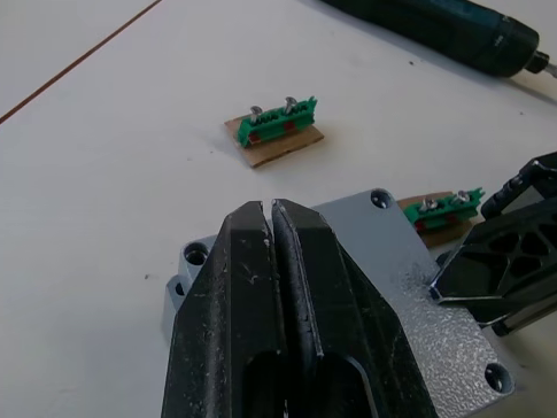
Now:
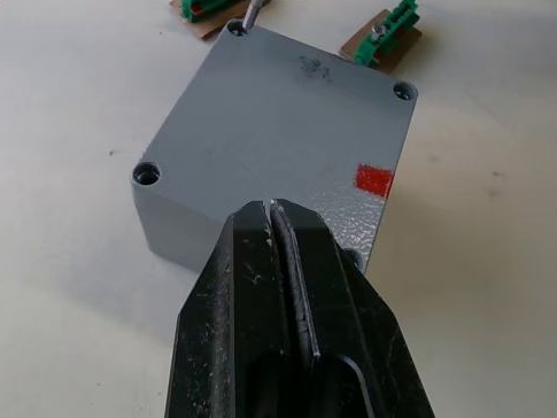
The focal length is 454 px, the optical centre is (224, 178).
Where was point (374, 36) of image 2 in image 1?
[424, 207]
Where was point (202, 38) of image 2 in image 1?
[252, 166]
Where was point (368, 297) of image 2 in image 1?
on the gripper
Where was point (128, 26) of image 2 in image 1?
[180, 138]
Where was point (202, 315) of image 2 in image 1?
on the gripper
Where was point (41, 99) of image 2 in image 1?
[83, 201]
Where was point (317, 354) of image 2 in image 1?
on the gripper
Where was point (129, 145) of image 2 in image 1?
[165, 271]
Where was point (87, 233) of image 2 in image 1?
[109, 368]
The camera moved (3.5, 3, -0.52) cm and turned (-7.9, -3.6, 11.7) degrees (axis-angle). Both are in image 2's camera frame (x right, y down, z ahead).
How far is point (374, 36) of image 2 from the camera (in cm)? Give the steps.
In image 1: (424, 207)
Lens distortion: small
Corrected for the turn = (424, 207) rotated by (7.9, 3.6, -11.7) degrees = (456, 99)
Shift in x = 456 - 374 = 82 px
Pixels from centre = 456 - 224 = 232 px
Depth = (focal length · move right - pixels from centre · move ahead) / shift = (454 · 3.5 - 232 · (-0.52)) / 82 = (1589 - (-120.64)) / 82 = 1709.64 / 82 = 20.8 cm
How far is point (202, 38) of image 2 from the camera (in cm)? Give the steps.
In image 1: (252, 166)
Lens distortion: small
Corrected for the turn = (252, 166) rotated by (7.9, 3.6, -11.7) degrees = (272, 94)
Shift in x = 272 - 202 = 70 px
Pixels from centre = 272 - 224 = 48 px
Depth = (focal length · move right - pixels from centre · move ahead) / shift = (454 · 3.5 - 48 · (-0.52)) / 70 = (1589 - (-24.96)) / 70 = 1613.96 / 70 = 23.1 cm
